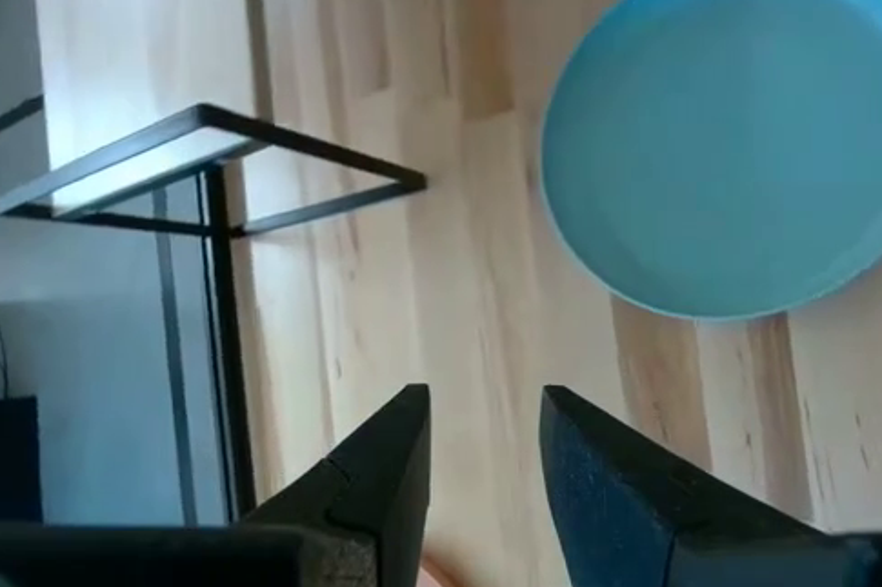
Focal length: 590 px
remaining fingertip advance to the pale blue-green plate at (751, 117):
0.222 metres.
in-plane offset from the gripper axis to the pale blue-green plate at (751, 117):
Right by 0.151 metres / up by 0.046 metres.
